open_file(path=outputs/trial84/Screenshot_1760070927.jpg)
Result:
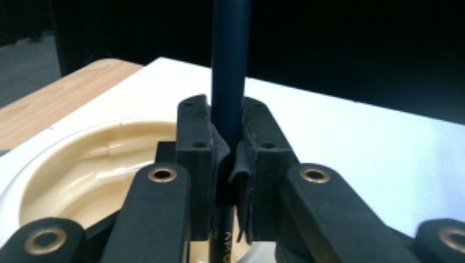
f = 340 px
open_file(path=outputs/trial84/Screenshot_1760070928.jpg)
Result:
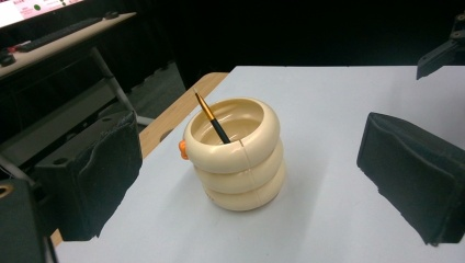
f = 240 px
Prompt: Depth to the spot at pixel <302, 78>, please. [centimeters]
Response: ~47 cm.

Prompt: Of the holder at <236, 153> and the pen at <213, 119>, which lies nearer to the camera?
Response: The holder.

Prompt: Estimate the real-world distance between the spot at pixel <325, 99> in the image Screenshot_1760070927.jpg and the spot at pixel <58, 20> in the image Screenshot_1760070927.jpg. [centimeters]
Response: ~118 cm.

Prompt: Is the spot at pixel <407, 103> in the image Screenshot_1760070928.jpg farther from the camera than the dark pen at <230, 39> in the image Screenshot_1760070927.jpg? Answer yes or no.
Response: Yes.

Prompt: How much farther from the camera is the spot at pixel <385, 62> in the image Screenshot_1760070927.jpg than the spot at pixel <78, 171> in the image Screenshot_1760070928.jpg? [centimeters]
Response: 71 cm.

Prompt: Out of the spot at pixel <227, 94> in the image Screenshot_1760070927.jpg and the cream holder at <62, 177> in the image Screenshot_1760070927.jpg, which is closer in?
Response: The spot at pixel <227, 94> in the image Screenshot_1760070927.jpg.

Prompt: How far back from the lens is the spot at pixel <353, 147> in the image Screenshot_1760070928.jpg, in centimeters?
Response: ~31 cm.

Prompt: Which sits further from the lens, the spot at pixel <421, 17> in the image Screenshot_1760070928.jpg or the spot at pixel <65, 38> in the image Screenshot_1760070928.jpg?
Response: The spot at pixel <65, 38> in the image Screenshot_1760070928.jpg.

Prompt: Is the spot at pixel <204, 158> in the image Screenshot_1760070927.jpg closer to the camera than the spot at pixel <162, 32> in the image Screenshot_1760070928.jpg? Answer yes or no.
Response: Yes.

